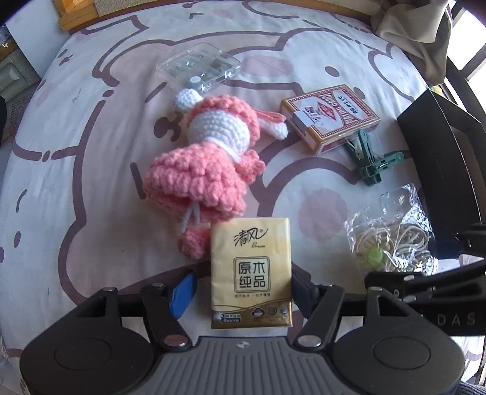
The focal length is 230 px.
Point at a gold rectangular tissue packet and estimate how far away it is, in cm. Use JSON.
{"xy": [250, 250], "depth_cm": 13.6}
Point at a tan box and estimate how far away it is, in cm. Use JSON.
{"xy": [326, 118], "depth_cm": 17.9}
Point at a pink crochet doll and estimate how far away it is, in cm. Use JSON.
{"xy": [200, 181], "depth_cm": 11.5}
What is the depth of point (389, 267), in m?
0.138
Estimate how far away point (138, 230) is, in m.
0.166
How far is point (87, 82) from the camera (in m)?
0.198
